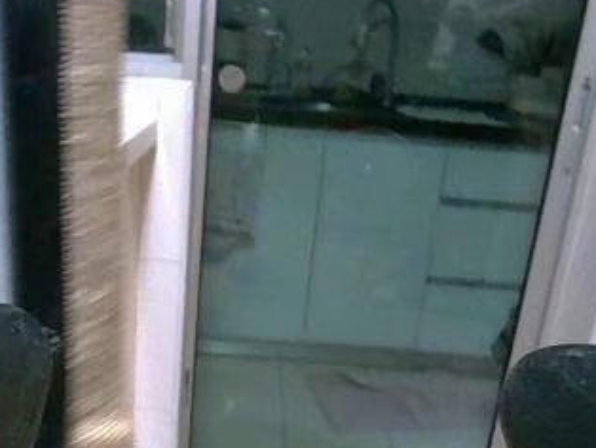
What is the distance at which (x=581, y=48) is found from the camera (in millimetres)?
1238

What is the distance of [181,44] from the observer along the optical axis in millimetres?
1149

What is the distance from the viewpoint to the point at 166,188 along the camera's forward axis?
111.7 centimetres

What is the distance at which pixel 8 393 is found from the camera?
0.082m

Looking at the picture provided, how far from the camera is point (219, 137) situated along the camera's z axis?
51.60 inches

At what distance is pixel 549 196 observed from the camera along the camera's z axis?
51.38 inches

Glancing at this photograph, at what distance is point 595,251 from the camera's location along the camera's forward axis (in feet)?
3.956

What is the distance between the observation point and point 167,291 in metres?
1.154
